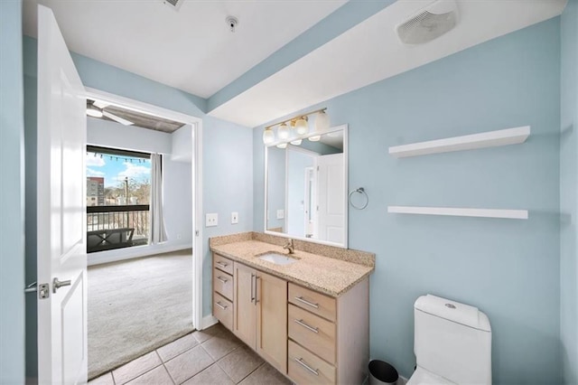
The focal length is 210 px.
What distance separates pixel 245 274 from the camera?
1.84 m

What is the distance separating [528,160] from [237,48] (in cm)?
193

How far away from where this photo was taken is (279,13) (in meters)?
1.25

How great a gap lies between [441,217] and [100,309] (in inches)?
147

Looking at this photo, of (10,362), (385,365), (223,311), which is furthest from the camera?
(223,311)

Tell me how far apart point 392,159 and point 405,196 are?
291mm

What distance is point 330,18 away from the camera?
123cm

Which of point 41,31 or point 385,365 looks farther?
point 385,365

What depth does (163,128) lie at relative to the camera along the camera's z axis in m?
4.87

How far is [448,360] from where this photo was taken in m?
1.16

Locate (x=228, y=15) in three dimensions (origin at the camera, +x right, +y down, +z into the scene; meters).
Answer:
(-0.37, -1.08, 1.28)

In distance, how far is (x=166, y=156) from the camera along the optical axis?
17.5 ft

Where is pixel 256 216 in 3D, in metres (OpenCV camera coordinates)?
(-0.41, 0.31, 2.69)

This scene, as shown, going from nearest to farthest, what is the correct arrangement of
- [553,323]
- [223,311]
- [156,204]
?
1. [553,323]
2. [223,311]
3. [156,204]

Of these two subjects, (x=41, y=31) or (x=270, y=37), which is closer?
(x=41, y=31)

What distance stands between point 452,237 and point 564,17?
119 cm

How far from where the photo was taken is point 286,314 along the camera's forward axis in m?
1.51

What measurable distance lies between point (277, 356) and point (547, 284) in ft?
5.45

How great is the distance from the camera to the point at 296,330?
1446 millimetres

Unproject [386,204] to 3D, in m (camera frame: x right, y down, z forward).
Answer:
(0.75, 0.09, 1.60)

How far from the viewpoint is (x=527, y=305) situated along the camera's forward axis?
111 cm

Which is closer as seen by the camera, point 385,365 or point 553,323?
point 553,323

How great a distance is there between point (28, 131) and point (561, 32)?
3.06 metres
